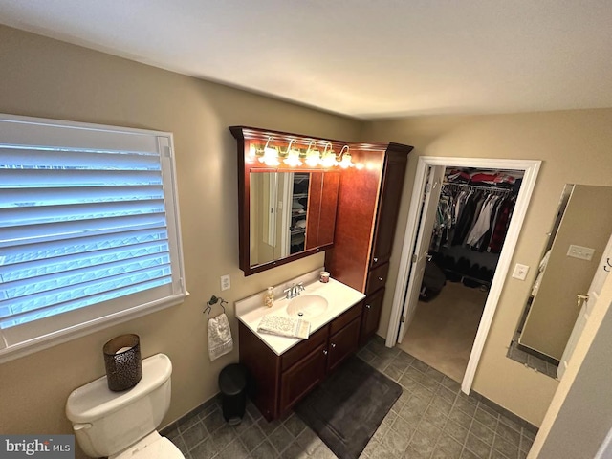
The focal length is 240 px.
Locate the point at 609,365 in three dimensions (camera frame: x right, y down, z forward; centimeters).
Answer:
(100, 45, 78)

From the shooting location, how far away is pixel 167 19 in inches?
29.9

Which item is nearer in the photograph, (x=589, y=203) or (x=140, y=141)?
(x=140, y=141)

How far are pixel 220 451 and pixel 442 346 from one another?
241 centimetres

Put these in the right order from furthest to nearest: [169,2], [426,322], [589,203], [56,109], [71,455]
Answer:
[426,322], [589,203], [71,455], [56,109], [169,2]

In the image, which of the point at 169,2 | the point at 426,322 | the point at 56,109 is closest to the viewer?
the point at 169,2

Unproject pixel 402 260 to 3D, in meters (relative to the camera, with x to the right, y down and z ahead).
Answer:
(0.99, 0.32, 2.43)

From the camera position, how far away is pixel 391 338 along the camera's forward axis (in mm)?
2635

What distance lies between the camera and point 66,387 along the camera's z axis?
4.09 ft

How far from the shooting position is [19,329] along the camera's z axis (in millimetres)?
1048

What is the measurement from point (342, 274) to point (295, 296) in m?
0.56

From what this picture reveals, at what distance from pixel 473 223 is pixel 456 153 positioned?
216 centimetres

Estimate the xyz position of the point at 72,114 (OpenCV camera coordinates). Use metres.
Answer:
(-1.02, -0.50, 1.04)

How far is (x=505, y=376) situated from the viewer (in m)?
1.99

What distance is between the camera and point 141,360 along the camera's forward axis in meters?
1.37

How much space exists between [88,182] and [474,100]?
2155 millimetres

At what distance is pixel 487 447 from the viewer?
1773 mm

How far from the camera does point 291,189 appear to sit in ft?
6.30

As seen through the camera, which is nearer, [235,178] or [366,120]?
[235,178]

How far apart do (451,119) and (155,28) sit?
6.79ft

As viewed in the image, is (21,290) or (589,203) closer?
(21,290)

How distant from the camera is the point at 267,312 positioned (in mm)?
1952

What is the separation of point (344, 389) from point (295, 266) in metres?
1.20
